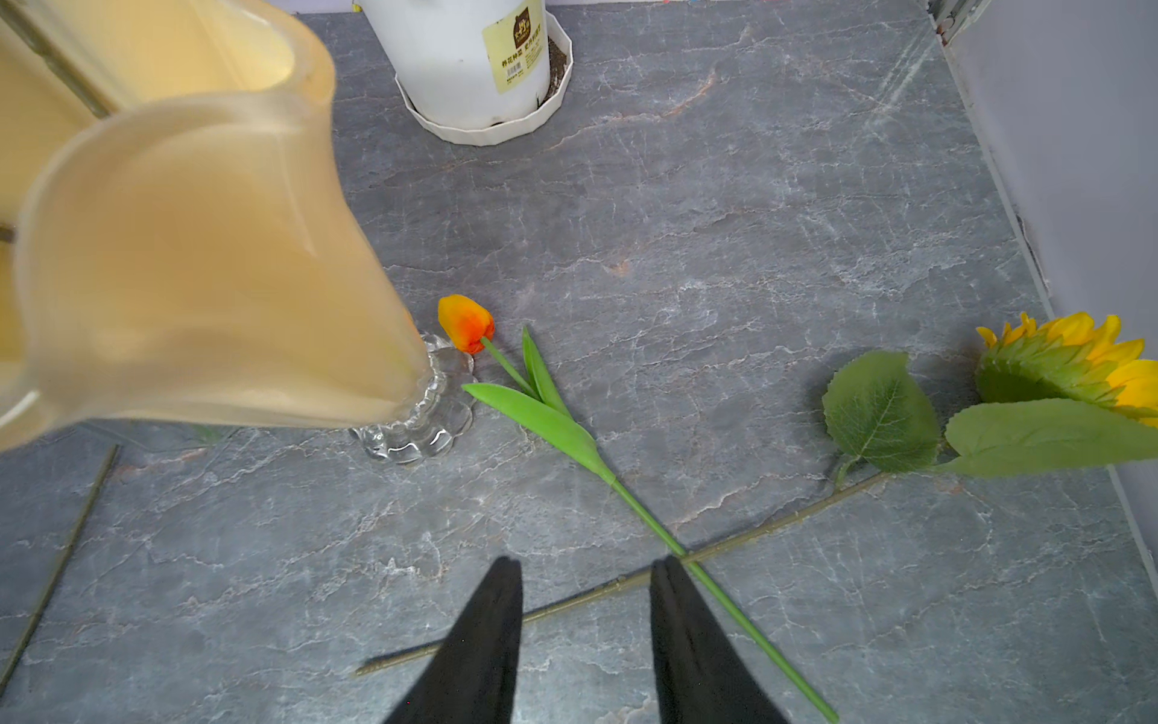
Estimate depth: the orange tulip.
11.0 inches
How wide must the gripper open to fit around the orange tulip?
1.1 inches
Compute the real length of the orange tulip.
1.6 inches
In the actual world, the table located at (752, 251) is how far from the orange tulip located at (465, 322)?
8.9 inches
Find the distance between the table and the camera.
12.6 inches
